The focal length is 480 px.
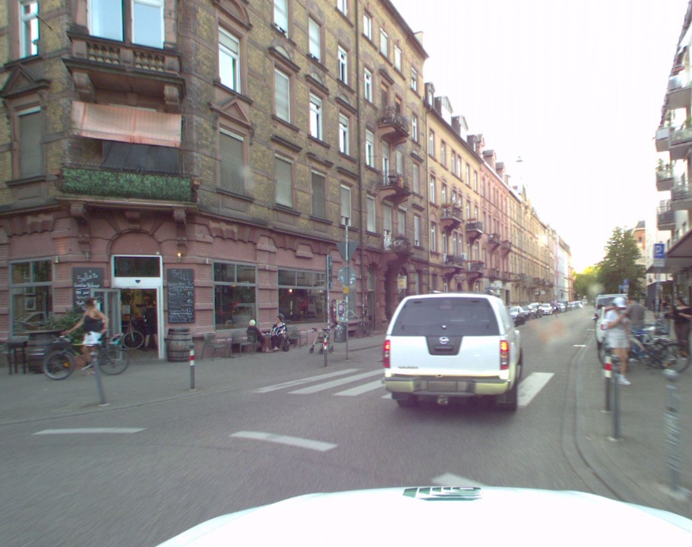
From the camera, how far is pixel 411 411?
6.08 metres

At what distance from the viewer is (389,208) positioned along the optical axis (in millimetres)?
27880

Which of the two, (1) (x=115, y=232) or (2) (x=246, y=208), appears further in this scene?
(2) (x=246, y=208)

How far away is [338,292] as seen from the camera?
22.8 meters

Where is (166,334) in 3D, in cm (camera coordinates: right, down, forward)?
(-511, 183, 1537)

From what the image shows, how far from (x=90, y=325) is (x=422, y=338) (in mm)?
9521

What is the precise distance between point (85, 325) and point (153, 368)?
1839mm

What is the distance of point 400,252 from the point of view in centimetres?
2672

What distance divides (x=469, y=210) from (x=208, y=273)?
102ft

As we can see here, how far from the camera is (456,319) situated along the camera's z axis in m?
7.51

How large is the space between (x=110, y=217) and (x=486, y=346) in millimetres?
12745

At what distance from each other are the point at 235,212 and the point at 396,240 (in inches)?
503

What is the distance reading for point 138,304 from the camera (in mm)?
20640

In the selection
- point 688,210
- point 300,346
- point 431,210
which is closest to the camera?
point 300,346

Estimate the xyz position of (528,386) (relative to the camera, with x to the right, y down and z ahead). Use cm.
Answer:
(350, 211, 849)

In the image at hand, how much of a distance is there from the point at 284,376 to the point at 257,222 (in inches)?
293

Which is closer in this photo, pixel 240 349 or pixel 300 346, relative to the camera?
pixel 240 349

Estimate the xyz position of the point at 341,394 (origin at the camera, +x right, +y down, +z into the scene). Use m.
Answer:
(0.00, 2.10, 8.38)

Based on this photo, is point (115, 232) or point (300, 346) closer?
point (115, 232)

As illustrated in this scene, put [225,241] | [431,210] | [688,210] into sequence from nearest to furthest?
[225,241] → [688,210] → [431,210]

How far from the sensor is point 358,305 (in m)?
24.2

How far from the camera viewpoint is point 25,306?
1671cm

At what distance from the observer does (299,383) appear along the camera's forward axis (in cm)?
1012
